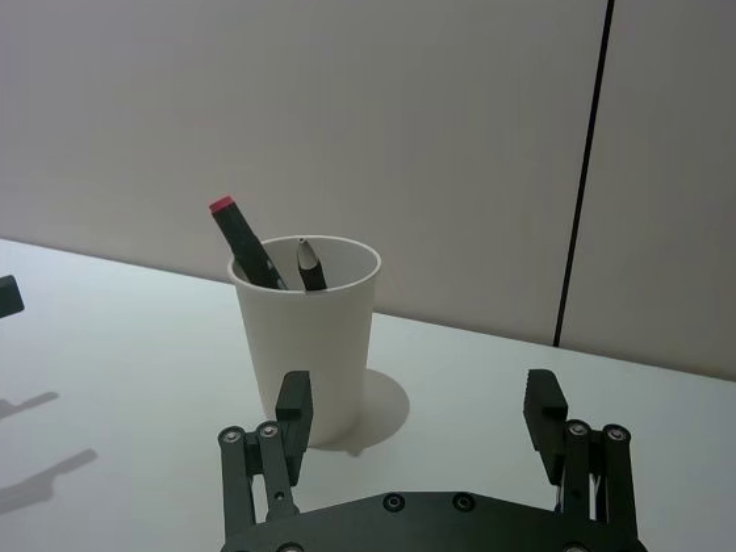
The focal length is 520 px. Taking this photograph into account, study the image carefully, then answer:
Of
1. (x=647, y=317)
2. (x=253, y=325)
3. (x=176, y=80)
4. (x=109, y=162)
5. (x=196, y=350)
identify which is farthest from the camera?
(x=109, y=162)

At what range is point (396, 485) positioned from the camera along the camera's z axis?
0.30 metres

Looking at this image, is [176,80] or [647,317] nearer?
[647,317]

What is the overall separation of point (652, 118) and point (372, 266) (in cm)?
21.9

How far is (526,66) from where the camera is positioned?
1.197ft

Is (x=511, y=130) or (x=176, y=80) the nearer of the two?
(x=511, y=130)

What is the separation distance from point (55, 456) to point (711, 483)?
0.40 m

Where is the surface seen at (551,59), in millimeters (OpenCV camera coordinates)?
(129, -152, 357)

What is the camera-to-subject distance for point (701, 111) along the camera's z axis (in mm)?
332

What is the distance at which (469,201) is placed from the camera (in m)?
0.42

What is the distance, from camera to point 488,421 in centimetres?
34.8

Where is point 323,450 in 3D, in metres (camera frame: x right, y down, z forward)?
(-0.027, 0.109, 0.323)

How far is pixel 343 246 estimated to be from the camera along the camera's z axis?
340 millimetres

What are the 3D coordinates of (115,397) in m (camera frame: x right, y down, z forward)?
(-0.179, 0.086, 0.371)

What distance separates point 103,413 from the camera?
355mm

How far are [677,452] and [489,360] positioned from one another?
145 millimetres

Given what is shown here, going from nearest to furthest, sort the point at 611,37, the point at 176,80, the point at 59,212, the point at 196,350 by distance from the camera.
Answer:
the point at 611,37 < the point at 196,350 < the point at 176,80 < the point at 59,212

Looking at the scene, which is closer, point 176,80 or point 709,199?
point 709,199

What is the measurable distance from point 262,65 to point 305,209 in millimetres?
131

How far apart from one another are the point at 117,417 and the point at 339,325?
0.18 m

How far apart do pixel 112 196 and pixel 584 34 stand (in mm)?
497

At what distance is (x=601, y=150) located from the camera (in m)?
0.37

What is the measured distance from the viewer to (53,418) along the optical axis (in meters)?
0.35
